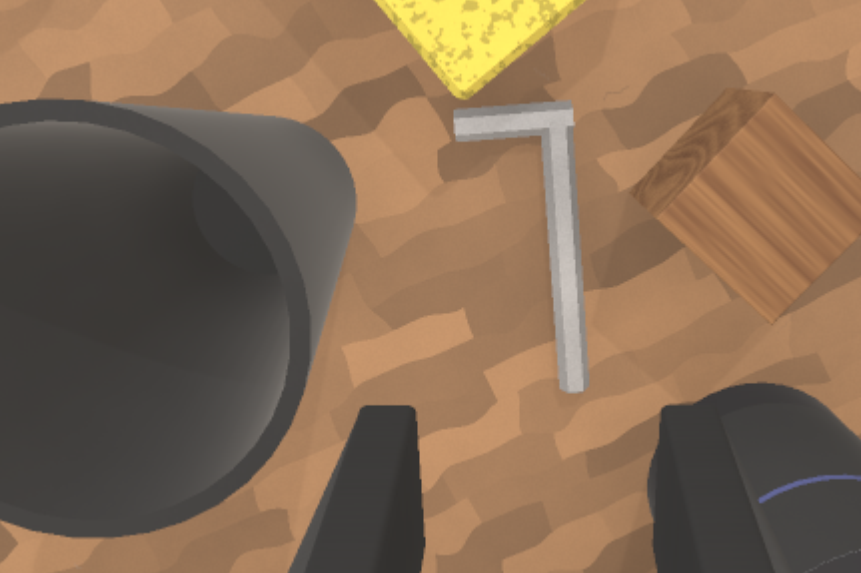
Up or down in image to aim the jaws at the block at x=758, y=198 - Up
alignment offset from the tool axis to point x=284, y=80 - 0.067 m to the left and 0.032 m up
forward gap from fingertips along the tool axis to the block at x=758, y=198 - 0.086 m
